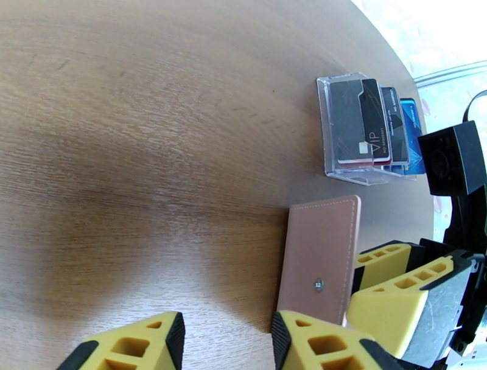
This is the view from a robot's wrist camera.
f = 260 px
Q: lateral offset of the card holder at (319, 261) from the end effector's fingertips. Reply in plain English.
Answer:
50 millimeters to the right, roughly.
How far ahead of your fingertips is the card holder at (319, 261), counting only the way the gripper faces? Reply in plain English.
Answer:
Around 49 millimeters to go.
